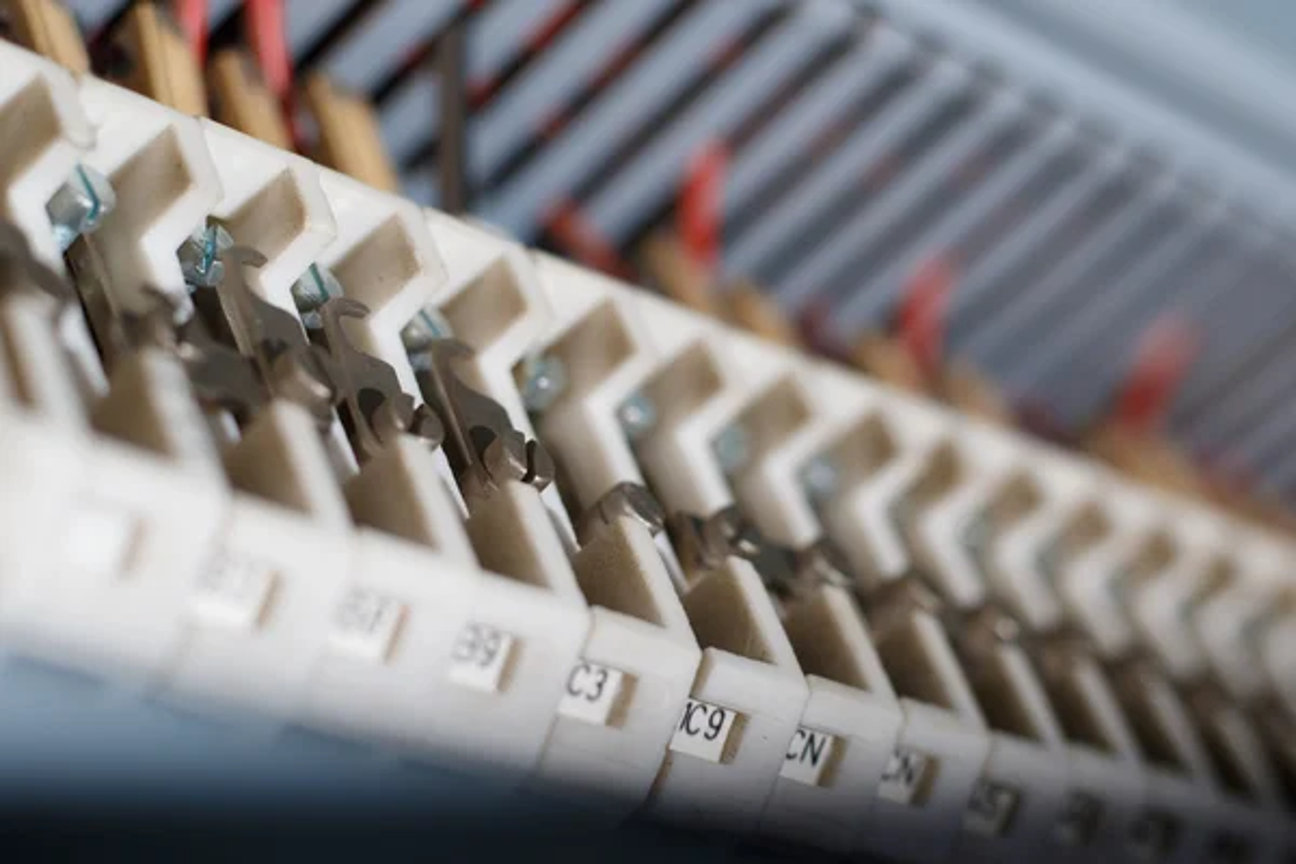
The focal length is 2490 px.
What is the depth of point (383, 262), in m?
0.175
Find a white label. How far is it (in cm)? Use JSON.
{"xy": [234, 590], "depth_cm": 14.4}
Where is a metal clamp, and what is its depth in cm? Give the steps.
Pixel: (478, 426)
Edge pixels: (426, 348), (538, 489)
Size in pixels = sqrt((538 - 426)^2 + (489 - 348)^2) = 180 px
Actual size: about 1.2 cm
Depth = focal length * actual size / size in pixels = 2490 * 1.2 / 180 = 16.6 cm
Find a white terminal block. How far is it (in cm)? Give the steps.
Pixel: (616, 558)
Edge pixels: (586, 273), (629, 808)
Size in pixels = sqrt((629 - 586)^2 + (808 - 273)^2) = 537 px
Actual size: about 3.5 cm
Depth = focal length * actual size / size in pixels = 2490 * 3.5 / 537 = 16.2 cm
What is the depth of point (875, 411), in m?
0.209
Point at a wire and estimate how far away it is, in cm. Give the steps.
Pixel: (705, 206)
Edge pixels: (700, 264), (711, 141)
Size in pixels = sqrt((711 - 700)^2 + (264 - 141)^2) = 123 px
Actual size: about 1.1 cm
Depth = focal length * actual size / size in pixels = 2490 * 1.1 / 123 = 22.3 cm
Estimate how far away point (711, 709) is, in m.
0.163
